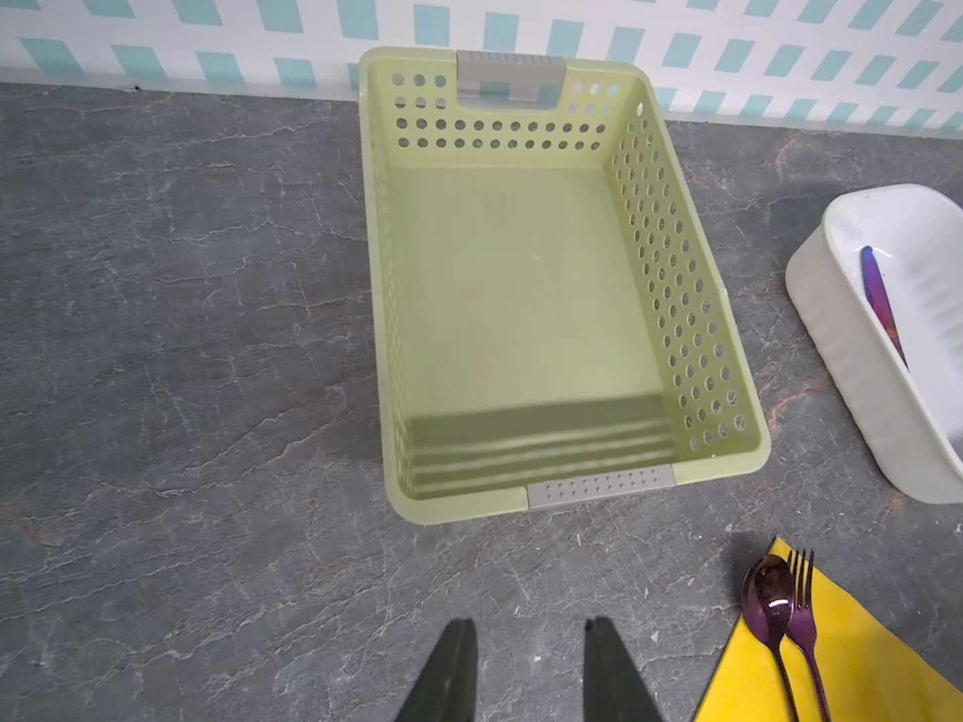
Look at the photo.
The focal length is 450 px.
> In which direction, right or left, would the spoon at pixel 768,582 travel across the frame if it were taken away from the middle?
right
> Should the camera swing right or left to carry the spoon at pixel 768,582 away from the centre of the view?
left
